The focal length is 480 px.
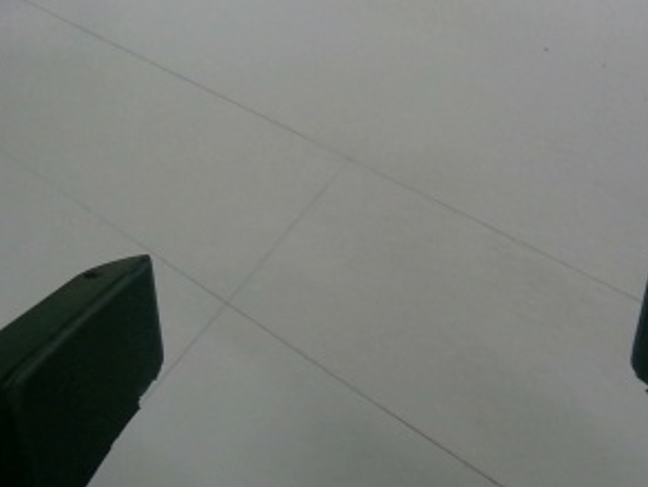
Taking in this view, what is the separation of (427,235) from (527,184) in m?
0.06

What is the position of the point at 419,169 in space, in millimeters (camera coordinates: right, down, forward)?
(47, -36, 233)

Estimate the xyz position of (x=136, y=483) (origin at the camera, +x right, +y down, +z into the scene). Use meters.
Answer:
(-0.067, 0.086, 0.175)

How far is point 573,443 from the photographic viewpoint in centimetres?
16.6

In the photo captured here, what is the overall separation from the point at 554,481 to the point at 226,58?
266 mm

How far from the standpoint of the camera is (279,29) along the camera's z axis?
11.64 inches

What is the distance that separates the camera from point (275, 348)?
0.638 feet

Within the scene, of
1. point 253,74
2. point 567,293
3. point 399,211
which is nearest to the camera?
point 567,293

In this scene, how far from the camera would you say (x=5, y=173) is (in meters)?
0.26

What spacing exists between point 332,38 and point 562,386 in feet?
0.74

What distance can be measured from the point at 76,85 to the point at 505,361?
0.27 metres

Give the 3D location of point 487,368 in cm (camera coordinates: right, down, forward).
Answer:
(6.3, 4.8, 18.2)

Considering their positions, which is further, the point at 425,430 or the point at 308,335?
the point at 308,335

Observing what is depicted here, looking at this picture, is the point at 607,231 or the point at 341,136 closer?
the point at 607,231

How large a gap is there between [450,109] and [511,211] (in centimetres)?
6.8

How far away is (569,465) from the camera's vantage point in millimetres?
162

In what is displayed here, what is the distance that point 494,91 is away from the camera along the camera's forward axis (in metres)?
0.25

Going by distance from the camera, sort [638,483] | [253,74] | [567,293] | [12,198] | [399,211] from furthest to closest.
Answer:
[253,74] > [12,198] > [399,211] > [567,293] > [638,483]

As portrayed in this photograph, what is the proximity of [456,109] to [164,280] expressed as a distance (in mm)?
168

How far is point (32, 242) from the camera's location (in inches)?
9.12

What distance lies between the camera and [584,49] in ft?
0.87

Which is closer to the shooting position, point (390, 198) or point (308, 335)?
point (308, 335)

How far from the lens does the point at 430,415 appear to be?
176mm
